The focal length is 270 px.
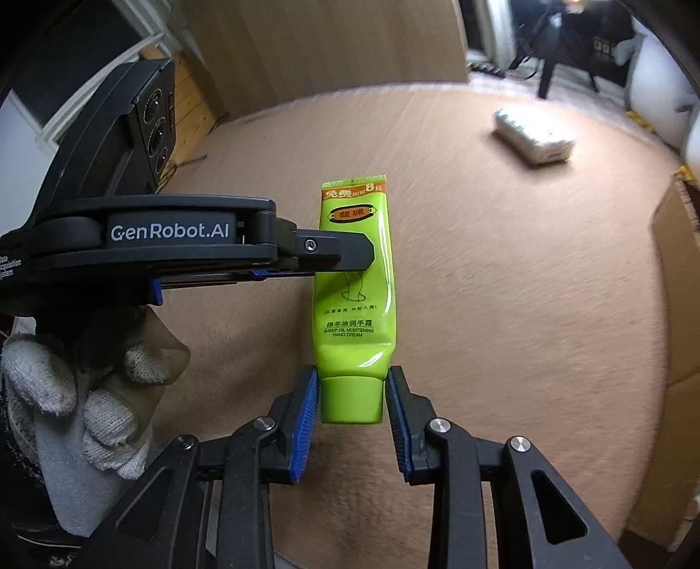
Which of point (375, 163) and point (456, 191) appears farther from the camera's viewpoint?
point (375, 163)

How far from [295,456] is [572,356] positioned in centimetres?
16.2

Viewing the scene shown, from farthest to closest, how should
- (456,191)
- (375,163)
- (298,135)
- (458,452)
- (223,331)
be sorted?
(298,135) > (375,163) > (223,331) > (456,191) > (458,452)

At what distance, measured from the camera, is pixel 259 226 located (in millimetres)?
81

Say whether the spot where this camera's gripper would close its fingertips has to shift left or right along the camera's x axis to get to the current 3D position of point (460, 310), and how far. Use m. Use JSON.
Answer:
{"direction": "right", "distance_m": 0.068}

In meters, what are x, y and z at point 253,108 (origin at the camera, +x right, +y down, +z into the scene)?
(-0.209, -0.420, 0.443)

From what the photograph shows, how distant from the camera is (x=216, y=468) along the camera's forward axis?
61mm

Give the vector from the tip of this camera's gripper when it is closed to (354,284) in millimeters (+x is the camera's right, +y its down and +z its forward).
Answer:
(0, -45, -2)

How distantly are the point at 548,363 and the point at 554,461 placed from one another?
0.200ft

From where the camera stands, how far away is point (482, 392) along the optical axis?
137 mm

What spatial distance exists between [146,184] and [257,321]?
14.6 centimetres

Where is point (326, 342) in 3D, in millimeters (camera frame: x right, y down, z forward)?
(-11, 18, 122)

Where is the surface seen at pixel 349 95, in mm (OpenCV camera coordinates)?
(-3, -353, 358)

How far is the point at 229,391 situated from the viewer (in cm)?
19.3

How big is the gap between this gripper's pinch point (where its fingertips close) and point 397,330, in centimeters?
5.4

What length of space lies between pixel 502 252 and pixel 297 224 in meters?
0.18

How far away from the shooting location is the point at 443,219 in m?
0.19

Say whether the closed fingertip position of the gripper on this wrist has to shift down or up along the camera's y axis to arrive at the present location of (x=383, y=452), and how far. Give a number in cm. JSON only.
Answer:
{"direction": "down", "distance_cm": 5.1}

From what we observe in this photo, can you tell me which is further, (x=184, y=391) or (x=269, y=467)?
(x=184, y=391)

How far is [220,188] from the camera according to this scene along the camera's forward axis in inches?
13.46

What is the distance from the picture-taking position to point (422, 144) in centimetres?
23.8

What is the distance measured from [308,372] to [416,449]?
0.06 m

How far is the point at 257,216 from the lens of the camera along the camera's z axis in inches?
3.20

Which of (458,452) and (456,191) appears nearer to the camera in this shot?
(458,452)

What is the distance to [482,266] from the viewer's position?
0.17 meters

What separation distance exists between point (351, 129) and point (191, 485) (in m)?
0.36

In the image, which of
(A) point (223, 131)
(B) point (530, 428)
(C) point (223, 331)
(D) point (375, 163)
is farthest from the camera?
(A) point (223, 131)
